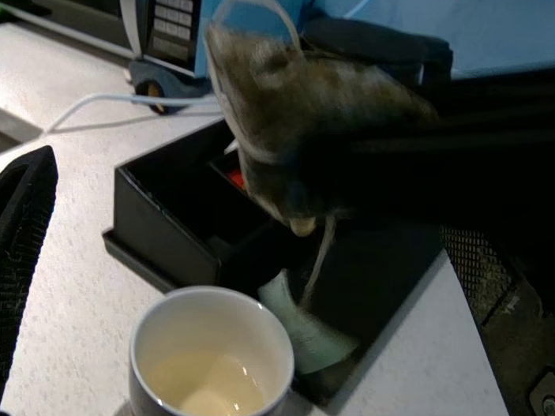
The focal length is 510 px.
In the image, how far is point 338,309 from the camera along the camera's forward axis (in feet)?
1.524

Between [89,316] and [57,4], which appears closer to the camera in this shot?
[89,316]

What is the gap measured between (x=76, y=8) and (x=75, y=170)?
0.380 meters

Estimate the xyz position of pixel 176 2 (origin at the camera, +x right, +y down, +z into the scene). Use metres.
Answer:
(-0.143, -0.291, 0.704)

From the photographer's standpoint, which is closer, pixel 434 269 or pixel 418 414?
pixel 418 414

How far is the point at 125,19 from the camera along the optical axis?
732 millimetres

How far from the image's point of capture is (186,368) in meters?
0.332

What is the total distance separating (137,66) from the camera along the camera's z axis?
756 mm

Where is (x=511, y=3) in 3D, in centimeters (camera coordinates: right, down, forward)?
(36.9, -32.8, 87.1)

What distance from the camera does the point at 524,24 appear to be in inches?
34.55

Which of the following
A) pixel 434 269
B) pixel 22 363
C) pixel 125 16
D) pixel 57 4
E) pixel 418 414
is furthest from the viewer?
pixel 57 4

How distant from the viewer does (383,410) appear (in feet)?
1.304

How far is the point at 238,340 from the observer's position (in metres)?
0.329

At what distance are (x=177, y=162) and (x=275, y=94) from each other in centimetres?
39.5

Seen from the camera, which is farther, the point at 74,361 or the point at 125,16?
the point at 125,16

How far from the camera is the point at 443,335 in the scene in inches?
18.60

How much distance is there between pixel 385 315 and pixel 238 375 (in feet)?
0.585

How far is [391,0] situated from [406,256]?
0.581 metres

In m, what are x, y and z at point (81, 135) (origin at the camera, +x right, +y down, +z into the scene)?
(-0.249, -0.093, 0.623)

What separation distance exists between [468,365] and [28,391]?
1.133 feet

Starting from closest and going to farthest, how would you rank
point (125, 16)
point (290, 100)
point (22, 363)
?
point (290, 100) → point (22, 363) → point (125, 16)

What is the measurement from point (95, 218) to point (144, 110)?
10.01 inches

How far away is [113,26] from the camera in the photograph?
0.769 meters
